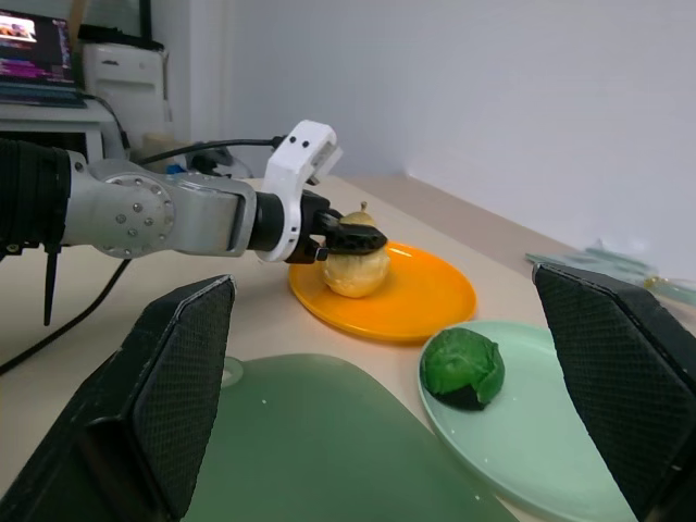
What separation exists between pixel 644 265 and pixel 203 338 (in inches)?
27.35

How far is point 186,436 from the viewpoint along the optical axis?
2.78 inches

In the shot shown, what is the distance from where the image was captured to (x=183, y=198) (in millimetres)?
288

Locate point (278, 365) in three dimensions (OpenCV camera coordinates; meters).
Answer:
(-0.050, 0.084, 0.339)

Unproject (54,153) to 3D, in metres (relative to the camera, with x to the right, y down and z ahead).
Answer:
(-0.164, -0.060, 0.242)

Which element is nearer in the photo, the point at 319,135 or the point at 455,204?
the point at 319,135

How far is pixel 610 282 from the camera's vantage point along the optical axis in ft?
0.26

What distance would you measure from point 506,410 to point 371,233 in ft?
0.62

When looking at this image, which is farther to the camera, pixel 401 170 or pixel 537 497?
pixel 401 170

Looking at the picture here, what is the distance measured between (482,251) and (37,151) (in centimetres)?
54.4

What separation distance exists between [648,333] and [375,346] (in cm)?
32.5

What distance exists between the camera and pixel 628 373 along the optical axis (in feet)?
0.23

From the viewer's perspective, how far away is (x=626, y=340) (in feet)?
0.23

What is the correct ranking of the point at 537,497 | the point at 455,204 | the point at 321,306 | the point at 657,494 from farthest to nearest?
1. the point at 455,204
2. the point at 321,306
3. the point at 537,497
4. the point at 657,494

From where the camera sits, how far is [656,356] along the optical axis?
0.06 meters

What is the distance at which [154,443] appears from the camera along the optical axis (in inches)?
2.42

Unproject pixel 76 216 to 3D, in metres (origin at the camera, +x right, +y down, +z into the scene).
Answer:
(-0.153, -0.025, 0.246)

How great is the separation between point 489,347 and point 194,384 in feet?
0.94

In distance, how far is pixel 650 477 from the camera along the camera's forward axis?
0.06 m

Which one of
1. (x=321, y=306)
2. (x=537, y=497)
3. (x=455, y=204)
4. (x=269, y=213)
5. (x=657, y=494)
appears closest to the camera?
(x=657, y=494)

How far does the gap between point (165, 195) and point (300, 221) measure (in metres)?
0.11

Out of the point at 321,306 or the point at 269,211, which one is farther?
the point at 321,306

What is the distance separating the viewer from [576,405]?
0.08m
